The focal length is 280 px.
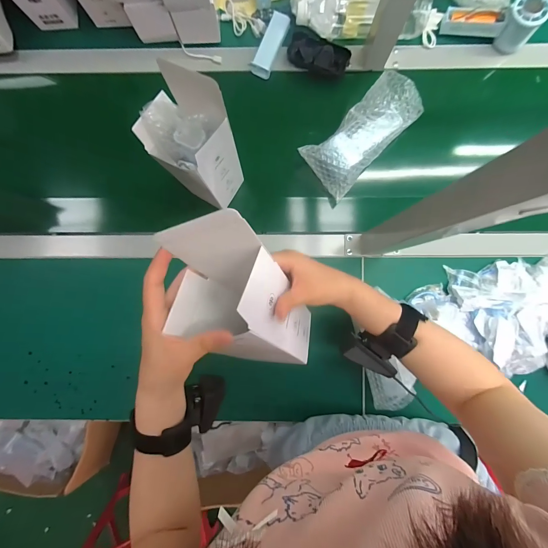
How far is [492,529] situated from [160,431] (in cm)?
26.2

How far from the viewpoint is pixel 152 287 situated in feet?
0.75

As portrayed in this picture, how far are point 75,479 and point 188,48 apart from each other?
1261mm

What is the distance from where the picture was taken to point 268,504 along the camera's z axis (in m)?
0.22

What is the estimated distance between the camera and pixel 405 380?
1.423 feet

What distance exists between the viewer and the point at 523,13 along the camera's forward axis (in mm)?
450

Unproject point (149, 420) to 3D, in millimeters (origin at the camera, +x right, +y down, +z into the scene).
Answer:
(-120, 141, 270)

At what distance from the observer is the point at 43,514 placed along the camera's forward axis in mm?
1264

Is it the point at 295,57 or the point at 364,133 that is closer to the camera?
the point at 364,133

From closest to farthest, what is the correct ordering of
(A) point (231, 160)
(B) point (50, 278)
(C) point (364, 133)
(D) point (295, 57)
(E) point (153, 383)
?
(E) point (153, 383), (A) point (231, 160), (C) point (364, 133), (D) point (295, 57), (B) point (50, 278)

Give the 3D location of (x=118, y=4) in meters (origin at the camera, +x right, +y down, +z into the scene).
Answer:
(-0.263, -0.454, 0.474)

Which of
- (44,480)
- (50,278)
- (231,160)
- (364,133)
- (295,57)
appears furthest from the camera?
(44,480)

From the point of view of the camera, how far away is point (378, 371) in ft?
1.13

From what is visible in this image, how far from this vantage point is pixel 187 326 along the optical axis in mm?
260

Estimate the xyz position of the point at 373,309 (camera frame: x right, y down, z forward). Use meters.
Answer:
(0.114, 0.040, 0.321)

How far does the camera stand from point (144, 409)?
266 mm

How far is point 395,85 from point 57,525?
2024 mm

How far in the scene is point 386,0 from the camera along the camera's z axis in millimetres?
425

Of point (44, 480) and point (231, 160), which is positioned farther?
point (44, 480)

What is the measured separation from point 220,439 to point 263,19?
4.182ft

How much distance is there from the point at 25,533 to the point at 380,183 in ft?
6.47

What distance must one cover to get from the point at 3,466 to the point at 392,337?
1.31 metres
